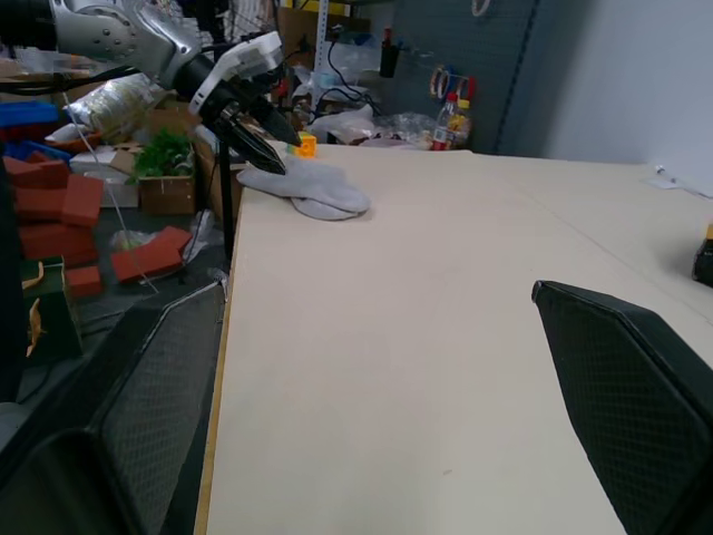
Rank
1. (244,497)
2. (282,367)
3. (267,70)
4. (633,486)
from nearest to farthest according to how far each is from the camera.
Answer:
(633,486)
(244,497)
(282,367)
(267,70)

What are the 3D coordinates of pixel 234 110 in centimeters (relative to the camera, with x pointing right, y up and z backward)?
(-12.1, 15.3, -42.9)

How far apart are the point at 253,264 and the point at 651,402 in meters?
0.329

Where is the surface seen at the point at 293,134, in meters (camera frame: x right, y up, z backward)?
(-0.077, 0.159, -0.529)

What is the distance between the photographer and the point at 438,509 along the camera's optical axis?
0.187 meters

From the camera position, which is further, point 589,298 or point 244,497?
point 244,497

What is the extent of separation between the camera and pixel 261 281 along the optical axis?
0.344 metres

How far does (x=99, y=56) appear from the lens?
15.08 inches

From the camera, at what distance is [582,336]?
8.3 cm

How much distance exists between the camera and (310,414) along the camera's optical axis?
231mm

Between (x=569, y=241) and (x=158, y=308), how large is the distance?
48.0cm

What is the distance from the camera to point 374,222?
0.464m

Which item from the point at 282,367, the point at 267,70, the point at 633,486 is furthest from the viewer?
the point at 267,70

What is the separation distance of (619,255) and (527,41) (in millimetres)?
771

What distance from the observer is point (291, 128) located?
52.6cm

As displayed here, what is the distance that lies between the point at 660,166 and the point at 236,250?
32.82 inches

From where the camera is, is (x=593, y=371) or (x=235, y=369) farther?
(x=235, y=369)

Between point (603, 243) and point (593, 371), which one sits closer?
point (593, 371)

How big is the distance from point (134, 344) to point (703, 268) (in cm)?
50.5

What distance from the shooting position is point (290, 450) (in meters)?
0.210

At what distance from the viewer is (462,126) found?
1.183 metres

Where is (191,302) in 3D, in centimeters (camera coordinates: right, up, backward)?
(-3.1, -0.7, -8.2)

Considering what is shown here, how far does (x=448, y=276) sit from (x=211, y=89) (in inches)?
11.20
